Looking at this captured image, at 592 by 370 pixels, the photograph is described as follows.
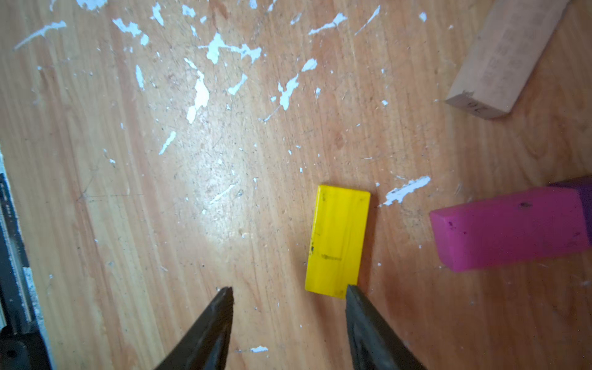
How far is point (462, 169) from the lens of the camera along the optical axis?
0.120m

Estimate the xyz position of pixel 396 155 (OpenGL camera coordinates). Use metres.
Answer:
(0.065, 0.014, -0.125)

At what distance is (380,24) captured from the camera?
12.1cm

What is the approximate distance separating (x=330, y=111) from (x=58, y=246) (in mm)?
233

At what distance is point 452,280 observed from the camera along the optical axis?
125 millimetres

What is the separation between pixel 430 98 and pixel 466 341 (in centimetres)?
13.9

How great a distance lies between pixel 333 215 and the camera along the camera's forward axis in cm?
12.0

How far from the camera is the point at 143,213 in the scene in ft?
0.503

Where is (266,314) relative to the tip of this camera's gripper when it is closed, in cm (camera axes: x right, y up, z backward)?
(-1.7, -3.6, -4.9)

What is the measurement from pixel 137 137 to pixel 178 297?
113 mm

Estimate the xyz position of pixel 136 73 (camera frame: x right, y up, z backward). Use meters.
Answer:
(-0.108, 0.070, -0.146)

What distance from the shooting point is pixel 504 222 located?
106 millimetres

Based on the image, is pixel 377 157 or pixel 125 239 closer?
pixel 377 157

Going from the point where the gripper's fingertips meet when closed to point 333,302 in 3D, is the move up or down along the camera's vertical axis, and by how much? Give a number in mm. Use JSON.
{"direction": "down", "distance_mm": 24}

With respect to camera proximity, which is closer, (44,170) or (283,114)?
(283,114)

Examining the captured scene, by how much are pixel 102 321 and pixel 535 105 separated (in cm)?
32.3

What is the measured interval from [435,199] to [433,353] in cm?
9.1

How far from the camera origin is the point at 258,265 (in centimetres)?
14.3

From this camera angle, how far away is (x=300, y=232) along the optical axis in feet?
0.449

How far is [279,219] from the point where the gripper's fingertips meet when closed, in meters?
0.051

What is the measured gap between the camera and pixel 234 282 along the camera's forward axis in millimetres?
146

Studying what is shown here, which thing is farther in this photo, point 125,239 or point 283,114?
point 125,239

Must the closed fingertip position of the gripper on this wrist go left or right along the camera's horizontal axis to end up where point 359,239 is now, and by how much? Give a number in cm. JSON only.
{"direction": "right", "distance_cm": 3.9}

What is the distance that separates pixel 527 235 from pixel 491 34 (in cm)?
9.6

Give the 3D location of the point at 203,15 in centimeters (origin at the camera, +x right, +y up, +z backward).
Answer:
(-5.7, 10.1, -13.6)
